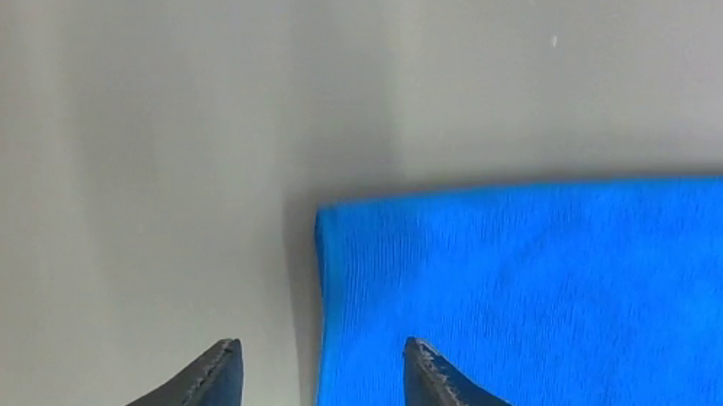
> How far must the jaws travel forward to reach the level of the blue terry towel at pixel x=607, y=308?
4.6 centimeters
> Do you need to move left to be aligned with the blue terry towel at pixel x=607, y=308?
no
